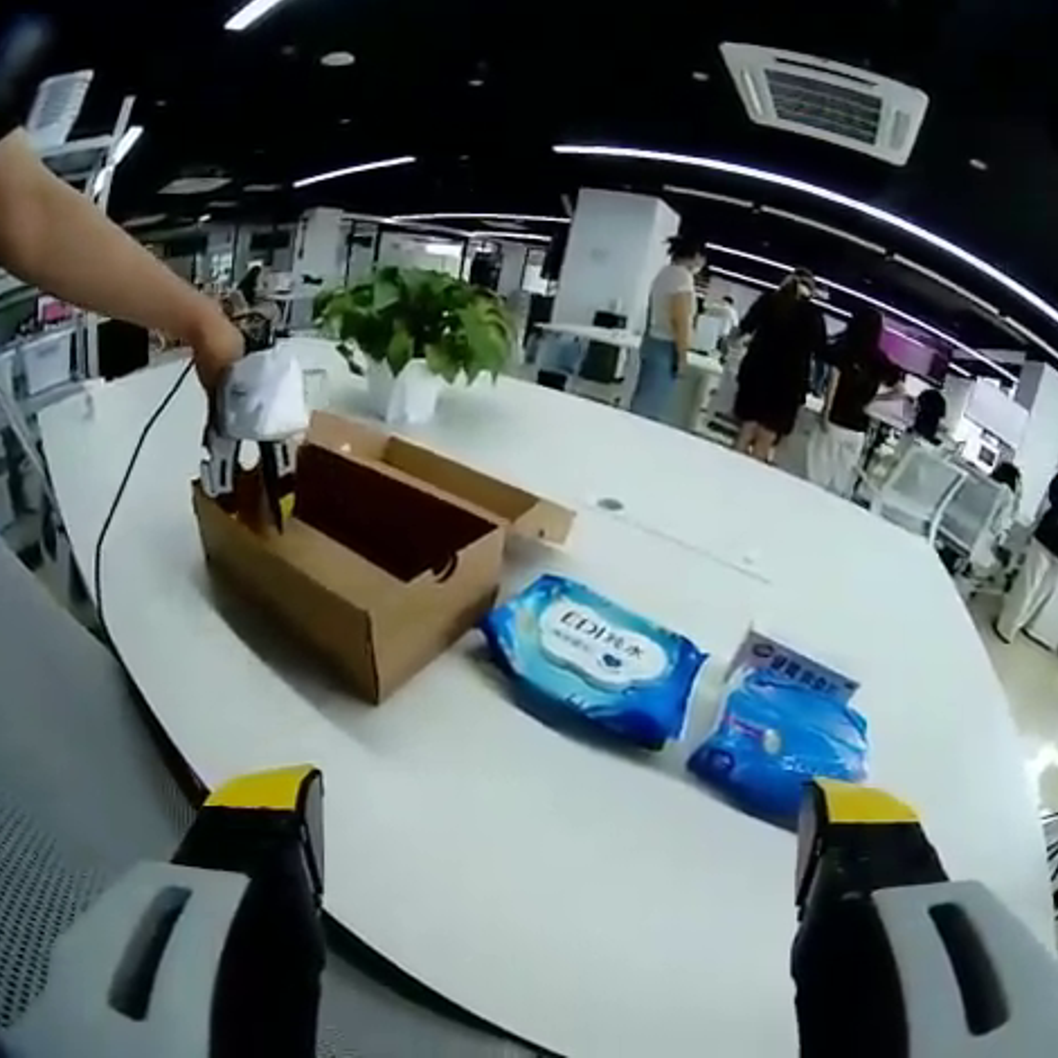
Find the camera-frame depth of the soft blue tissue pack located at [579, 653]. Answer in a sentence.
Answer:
Seen from the camera, the soft blue tissue pack located at [579, 653] lies at a depth of 364 millimetres.
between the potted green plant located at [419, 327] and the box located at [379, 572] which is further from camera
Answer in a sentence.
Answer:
Out of the potted green plant located at [419, 327] and the box located at [379, 572], the one further from the camera is the potted green plant.
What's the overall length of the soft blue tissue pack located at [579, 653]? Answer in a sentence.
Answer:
Taking its longest dimension, the soft blue tissue pack located at [579, 653] measures about 169 millimetres.
